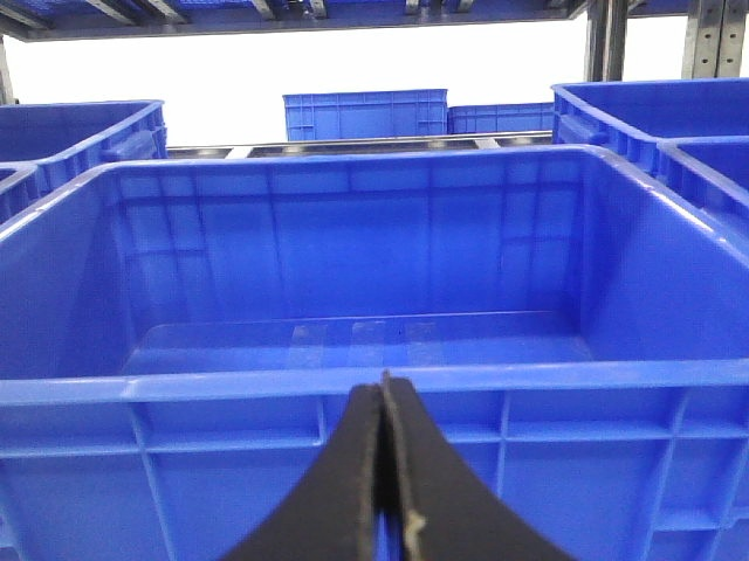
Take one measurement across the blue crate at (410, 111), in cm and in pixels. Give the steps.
True size: about 42.5 cm
Opposite edges: (285, 118), (445, 111)
Size in pixels = sqrt((445 - 285)^2 + (118 - 111)^2) = 160 px
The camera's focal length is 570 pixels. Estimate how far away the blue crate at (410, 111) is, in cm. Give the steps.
Depth = focal length * true size / size in pixels = 570 * 42.5 / 160 = 151.4 cm
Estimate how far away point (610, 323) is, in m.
0.451
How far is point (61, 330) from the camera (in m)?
0.407
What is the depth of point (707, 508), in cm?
23.6
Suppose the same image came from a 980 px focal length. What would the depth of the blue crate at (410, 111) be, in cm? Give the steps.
Depth = focal length * true size / size in pixels = 980 * 42.5 / 160 = 260.3 cm
